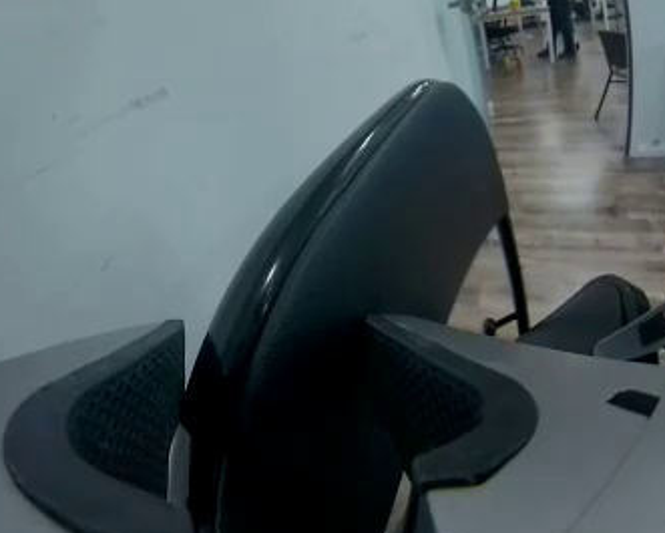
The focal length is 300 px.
Point (x=238, y=165) appears at a camera distance of 24.6 cm.
Point (x=262, y=73) is at a depth of 24.6 cm.
In this image, the depth of point (x=77, y=186) is roughly 14.0 cm.
The estimated distance from point (x=77, y=186) to point (x=139, y=53) is 10.4 cm.
The nearer to the camera, of point (x=364, y=248) and point (x=177, y=25), is point (x=364, y=248).
Of point (x=139, y=53) and point (x=73, y=43), nearest the camera position is point (x=73, y=43).
The 3D distance between point (x=364, y=248) and point (x=73, y=43) comes to 20.6 cm.
